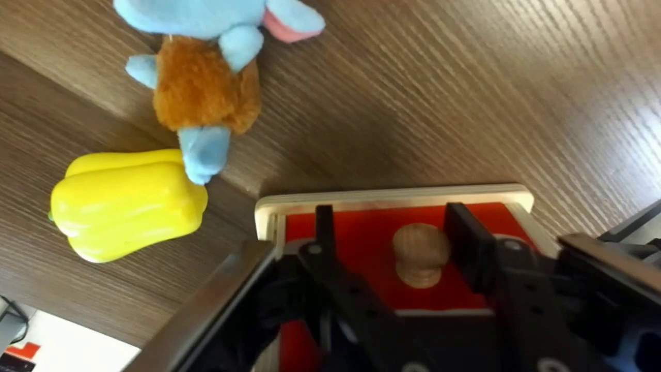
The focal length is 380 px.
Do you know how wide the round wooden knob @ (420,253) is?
0.9in
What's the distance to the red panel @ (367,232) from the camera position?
7.2in
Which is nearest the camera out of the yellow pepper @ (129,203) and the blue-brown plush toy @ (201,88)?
the blue-brown plush toy
